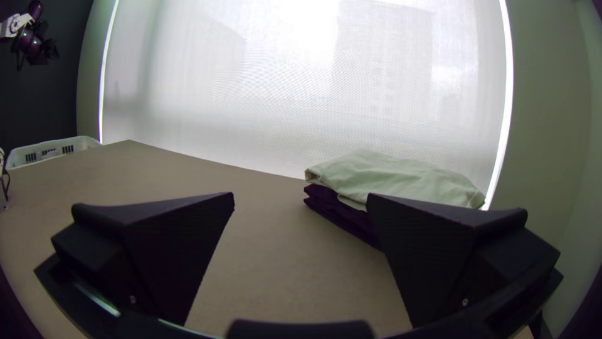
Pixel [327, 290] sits 21.1 centimetres from the camera.
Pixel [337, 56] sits 57.3 centimetres from the camera.
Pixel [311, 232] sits 33.8 centimetres from the camera.
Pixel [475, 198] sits 24.1 centimetres from the camera.
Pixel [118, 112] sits 79.7 centimetres from the camera.
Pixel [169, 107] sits 71.6 centimetres from the camera.
